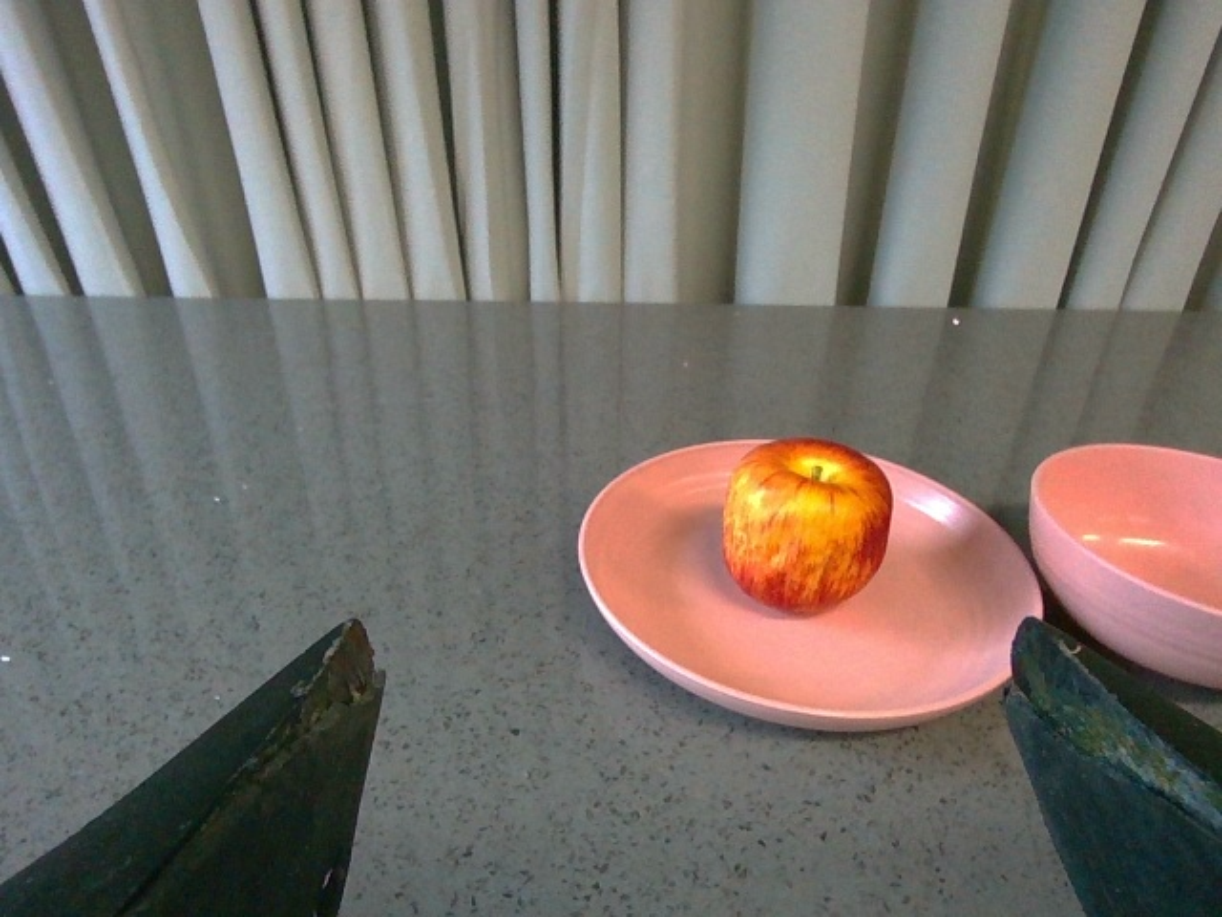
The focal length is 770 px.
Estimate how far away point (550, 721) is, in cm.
28.0
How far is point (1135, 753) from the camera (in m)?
0.08
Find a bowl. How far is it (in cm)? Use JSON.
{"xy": [1127, 516], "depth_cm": 36.3}
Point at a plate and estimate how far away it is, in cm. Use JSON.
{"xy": [913, 648], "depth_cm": 30.8}
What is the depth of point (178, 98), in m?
0.64
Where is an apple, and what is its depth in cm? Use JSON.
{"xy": [808, 501], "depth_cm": 29.3}
